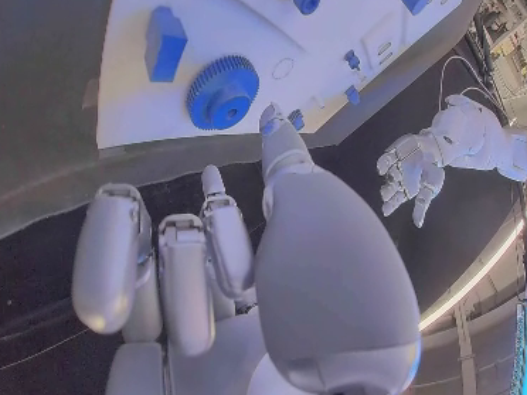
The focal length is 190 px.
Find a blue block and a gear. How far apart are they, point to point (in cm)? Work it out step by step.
Blue block: pixel (166, 43), depth ≈ 6.3 cm
Gear: pixel (223, 94), depth ≈ 12.4 cm
Offset in the image plane ≈ 1.3 cm
Depth offset = 12.4 - 6.3 = 6.1 cm
Total distance = sqrt(offset in the image plane^2 + depth offset^2) = sqrt(1.3^2 + 6.1^2) = 6.2 cm
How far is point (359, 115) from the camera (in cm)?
52.2
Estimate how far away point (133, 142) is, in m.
0.13
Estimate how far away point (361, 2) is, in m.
0.12
